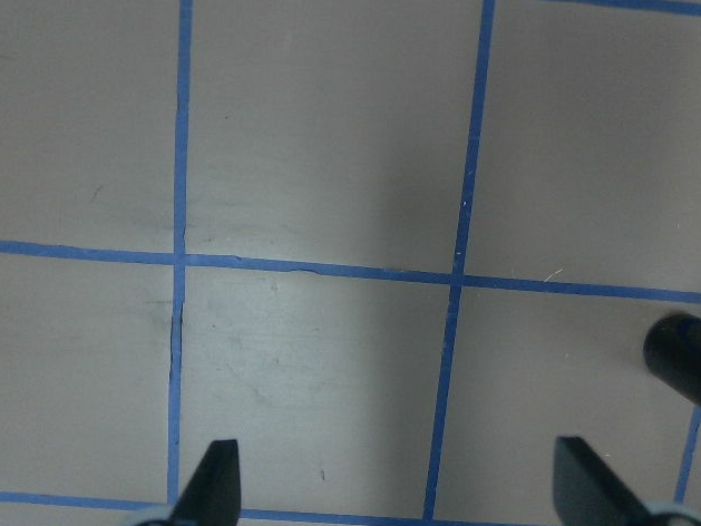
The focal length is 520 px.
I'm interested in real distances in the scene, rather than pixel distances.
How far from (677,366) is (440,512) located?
0.248 meters

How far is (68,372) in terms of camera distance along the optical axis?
46.1cm

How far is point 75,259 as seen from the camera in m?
0.443

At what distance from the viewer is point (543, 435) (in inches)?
18.84

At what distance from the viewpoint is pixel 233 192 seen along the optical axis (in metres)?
0.435

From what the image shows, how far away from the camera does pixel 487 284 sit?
1.486 feet

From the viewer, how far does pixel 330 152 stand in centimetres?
43.1

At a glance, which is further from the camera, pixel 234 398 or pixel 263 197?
pixel 234 398

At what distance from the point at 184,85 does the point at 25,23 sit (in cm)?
13.3

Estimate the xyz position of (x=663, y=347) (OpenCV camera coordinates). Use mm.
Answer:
(271, 73, 443)

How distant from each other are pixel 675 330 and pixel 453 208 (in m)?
0.222

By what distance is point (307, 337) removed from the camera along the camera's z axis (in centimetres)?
45.9

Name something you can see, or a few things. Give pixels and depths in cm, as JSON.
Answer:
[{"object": "desk", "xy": [328, 129], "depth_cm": 42.8}]

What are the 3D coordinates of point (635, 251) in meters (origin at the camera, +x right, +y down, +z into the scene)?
(0.250, -0.010, 0.450)

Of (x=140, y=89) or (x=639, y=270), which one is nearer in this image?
(x=140, y=89)

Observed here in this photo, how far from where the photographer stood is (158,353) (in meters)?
0.459

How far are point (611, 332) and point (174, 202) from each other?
40.1 centimetres
